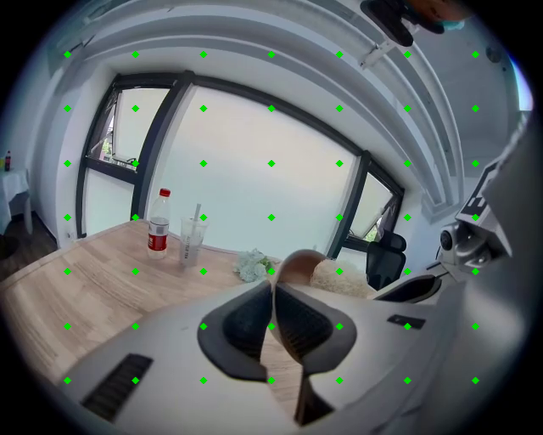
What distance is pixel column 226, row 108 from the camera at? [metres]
0.738 metres
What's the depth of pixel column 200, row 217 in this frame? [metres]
0.851 metres
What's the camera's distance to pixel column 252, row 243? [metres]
0.974 metres
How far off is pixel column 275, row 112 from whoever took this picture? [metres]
0.816 metres
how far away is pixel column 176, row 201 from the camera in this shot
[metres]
0.791 metres
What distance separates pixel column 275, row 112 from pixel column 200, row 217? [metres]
0.955 metres
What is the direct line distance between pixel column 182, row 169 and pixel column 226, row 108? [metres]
0.546 metres
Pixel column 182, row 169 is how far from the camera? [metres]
0.762 metres
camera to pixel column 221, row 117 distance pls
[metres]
0.747 metres
